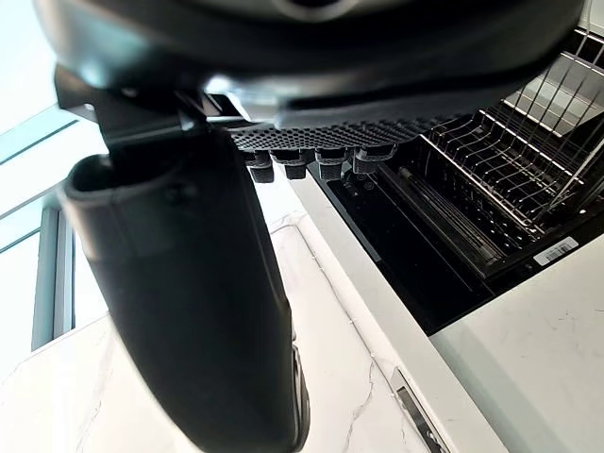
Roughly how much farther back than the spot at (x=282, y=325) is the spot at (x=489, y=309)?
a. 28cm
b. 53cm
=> a. 28cm
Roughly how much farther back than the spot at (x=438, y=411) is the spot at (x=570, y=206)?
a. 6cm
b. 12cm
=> b. 12cm
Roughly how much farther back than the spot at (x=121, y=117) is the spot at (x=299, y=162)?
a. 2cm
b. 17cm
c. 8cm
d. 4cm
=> c. 8cm
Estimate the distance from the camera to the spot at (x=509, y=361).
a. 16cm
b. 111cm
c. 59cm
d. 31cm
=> d. 31cm
